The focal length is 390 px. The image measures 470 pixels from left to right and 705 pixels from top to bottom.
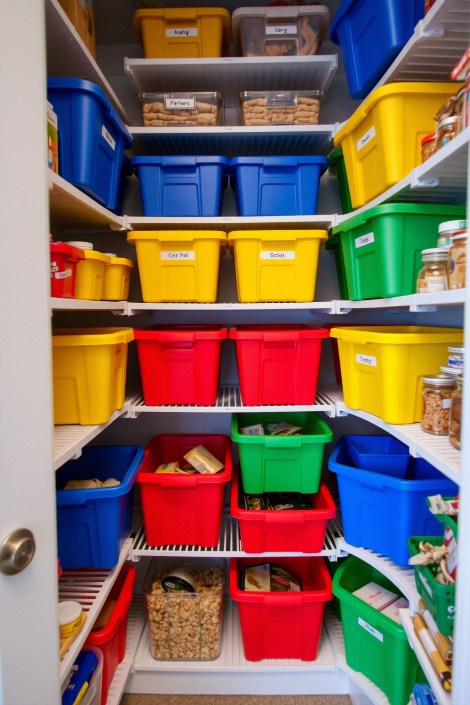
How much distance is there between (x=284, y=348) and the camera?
157cm

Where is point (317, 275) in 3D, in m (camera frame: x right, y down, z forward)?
(0.42, -0.39, 1.97)

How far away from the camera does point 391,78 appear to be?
4.24ft

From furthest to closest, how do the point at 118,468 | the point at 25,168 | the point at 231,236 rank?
the point at 118,468, the point at 231,236, the point at 25,168

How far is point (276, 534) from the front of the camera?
1589 millimetres

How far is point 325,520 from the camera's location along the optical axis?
5.16 ft

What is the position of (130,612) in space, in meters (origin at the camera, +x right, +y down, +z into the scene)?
(-0.50, 1.25, 1.87)

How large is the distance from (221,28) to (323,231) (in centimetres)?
92

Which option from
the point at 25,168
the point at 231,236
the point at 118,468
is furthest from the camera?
the point at 118,468

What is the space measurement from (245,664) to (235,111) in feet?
8.08

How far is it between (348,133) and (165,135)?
73cm

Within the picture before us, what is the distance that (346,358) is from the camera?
1495 mm

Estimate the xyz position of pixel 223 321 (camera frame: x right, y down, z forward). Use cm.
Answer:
(-6, -16, 201)

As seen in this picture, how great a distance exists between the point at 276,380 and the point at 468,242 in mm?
976

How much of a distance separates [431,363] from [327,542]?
930 millimetres

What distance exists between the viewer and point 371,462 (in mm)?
1604

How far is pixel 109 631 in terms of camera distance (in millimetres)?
1320

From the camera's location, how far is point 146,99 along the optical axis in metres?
1.56

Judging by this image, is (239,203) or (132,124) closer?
(239,203)

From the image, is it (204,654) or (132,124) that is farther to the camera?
(132,124)

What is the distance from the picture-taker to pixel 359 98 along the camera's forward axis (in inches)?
58.3

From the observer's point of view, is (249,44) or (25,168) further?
(249,44)

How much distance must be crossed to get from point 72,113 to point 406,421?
1.41 meters
